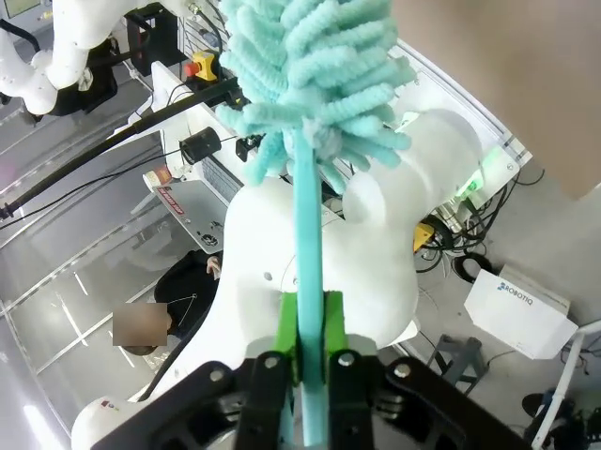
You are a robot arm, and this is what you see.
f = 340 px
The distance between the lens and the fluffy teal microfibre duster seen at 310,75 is 109 mm.
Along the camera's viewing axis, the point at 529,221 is 1173 mm out.
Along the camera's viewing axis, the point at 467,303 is 1457 mm out.
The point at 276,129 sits 118 mm from the camera.
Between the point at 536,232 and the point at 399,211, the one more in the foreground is the point at 399,211.
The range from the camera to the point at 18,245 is 2366 mm.
